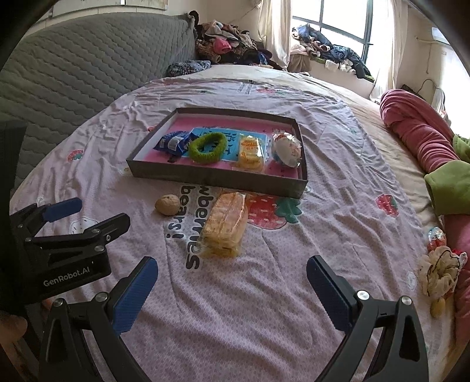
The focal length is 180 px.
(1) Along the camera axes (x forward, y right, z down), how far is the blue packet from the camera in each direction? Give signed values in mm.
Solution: (301, -104, -112)
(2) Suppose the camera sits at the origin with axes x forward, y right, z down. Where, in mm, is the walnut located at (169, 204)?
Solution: (229, -85, -1)
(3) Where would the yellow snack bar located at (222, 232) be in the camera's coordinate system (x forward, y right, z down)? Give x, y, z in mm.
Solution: (186, -11, 28)
